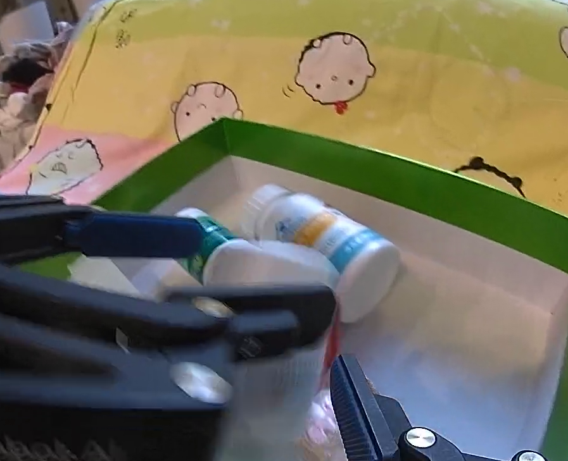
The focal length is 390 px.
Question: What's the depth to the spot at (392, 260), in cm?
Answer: 21.1 cm

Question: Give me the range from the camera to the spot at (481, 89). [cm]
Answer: 29.0 cm

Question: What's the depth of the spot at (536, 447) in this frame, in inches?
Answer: 4.9 in

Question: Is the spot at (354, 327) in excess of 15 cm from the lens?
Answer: Yes

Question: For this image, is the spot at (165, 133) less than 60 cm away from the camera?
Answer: Yes

